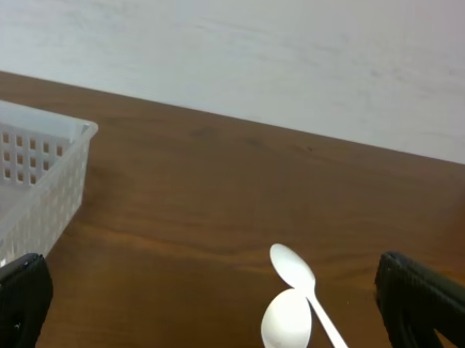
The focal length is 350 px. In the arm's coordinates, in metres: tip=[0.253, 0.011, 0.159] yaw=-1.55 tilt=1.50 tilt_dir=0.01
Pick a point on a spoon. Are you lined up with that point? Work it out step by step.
Spoon: pixel (287, 321)
Going straight down, the gripper lands: below the picture
Offset right in the picture: about 0.093 m
Offset up in the picture: about 0.113 m
Picture right, in the arm's axes = (cos(yaw), sin(yaw)) = (cos(-1.55), sin(-1.55)) = (0.021, -1.000)
Picture up, in the arm's axes = (-sin(yaw), cos(yaw)) = (1.000, 0.021)
Move = offset right * picture right + offset up * picture up = 0.093 * (0.021, -1.000) + 0.113 * (1.000, 0.021) = (0.115, -0.091) m
Goal = tip + move = (0.253, 0.011) + (0.115, -0.091) = (0.368, -0.080) m
Length of the move = sqrt(0.115^2 + (-0.091)^2) = 0.147 m
Lined up (within 0.02 m)? 0.147 >= 0.02, so no
